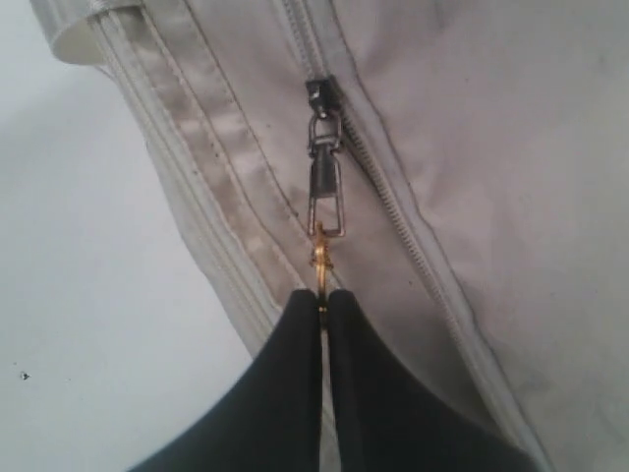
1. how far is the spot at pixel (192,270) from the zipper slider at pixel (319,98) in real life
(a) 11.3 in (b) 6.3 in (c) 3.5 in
(b) 6.3 in
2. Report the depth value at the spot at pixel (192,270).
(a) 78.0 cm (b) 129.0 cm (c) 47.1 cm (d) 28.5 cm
(d) 28.5 cm
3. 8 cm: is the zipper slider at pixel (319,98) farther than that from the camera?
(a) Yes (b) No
(a) Yes
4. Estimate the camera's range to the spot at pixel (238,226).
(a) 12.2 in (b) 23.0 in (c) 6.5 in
(c) 6.5 in
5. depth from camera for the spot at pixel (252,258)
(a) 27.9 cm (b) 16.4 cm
(b) 16.4 cm
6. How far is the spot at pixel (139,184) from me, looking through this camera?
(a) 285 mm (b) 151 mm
(a) 285 mm
